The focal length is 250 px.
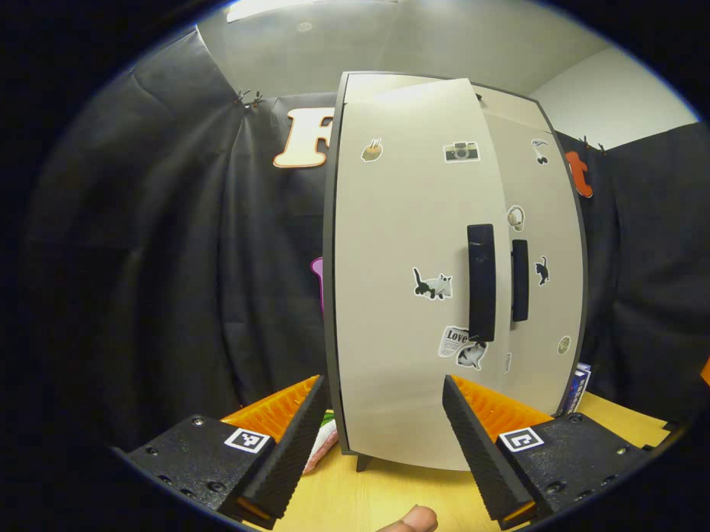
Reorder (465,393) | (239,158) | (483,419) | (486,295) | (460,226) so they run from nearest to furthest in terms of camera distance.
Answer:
(483,419)
(465,393)
(486,295)
(460,226)
(239,158)

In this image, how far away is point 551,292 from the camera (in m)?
0.347

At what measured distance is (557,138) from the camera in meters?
0.362

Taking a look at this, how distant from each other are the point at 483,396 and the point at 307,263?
26.97 inches

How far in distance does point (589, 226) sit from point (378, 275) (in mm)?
1091

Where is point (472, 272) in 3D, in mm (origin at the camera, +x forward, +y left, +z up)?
(261, -136, -8)

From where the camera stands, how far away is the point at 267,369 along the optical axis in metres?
0.738

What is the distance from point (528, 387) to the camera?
33.8 centimetres

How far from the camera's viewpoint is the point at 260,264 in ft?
2.423

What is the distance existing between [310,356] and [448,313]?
0.589 m

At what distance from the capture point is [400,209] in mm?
330

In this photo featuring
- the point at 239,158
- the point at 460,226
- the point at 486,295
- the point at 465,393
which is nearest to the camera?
the point at 465,393

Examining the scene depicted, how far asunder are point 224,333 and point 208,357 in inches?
4.08

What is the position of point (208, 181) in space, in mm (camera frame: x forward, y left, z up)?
(614, 459, 294)

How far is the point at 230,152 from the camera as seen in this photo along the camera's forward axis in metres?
0.696

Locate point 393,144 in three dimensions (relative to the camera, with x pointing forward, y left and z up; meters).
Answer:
(0.341, -0.055, 0.220)

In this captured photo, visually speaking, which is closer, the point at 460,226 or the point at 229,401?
the point at 460,226

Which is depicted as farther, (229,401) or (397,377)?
(229,401)

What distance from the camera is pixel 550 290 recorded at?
34.7 cm

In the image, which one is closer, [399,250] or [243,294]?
[399,250]

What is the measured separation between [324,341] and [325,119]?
866 mm

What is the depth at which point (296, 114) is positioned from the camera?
72.7 centimetres

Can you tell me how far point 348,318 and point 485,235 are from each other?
0.230 metres
